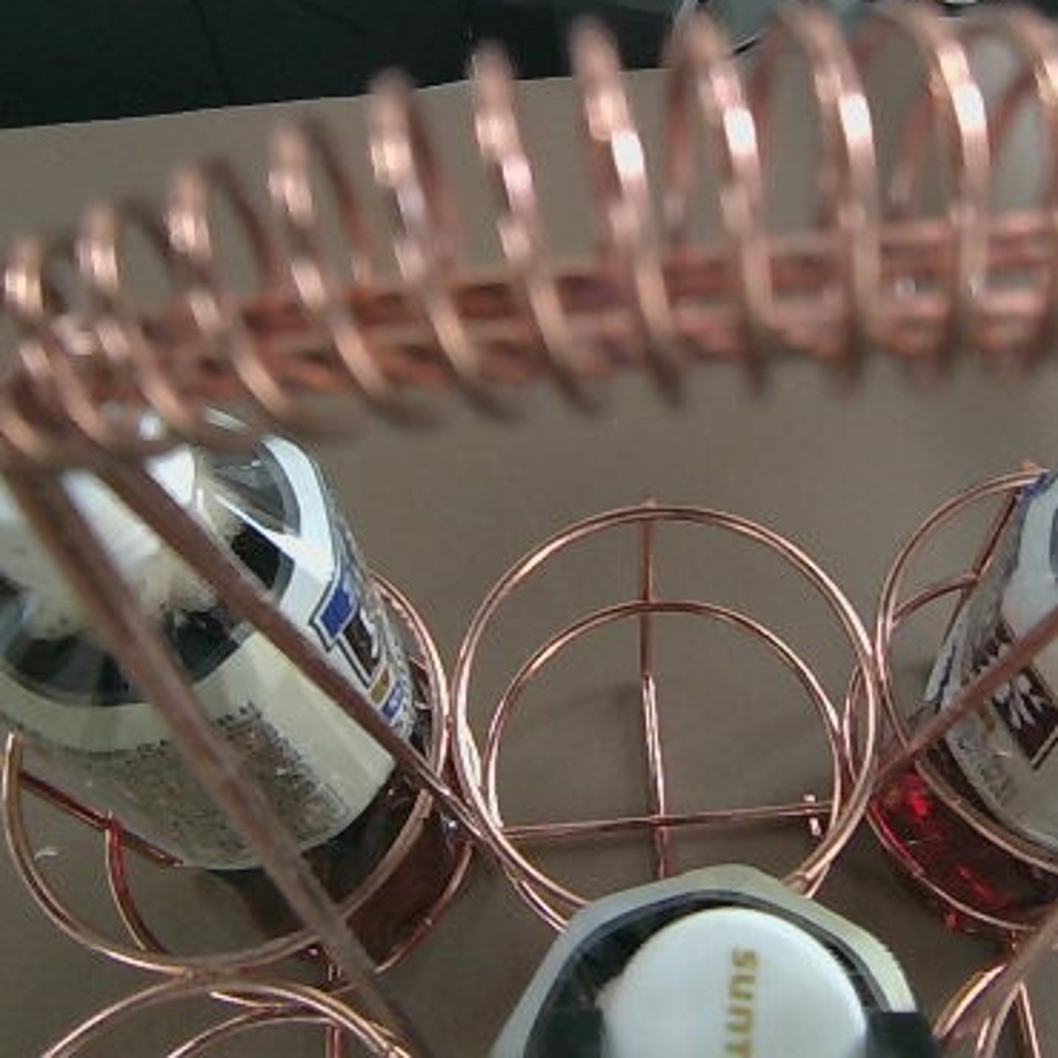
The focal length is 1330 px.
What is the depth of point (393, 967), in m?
0.35
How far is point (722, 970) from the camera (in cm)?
14.8
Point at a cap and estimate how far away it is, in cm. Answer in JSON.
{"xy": [733, 979], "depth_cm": 14.8}
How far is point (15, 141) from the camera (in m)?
0.49
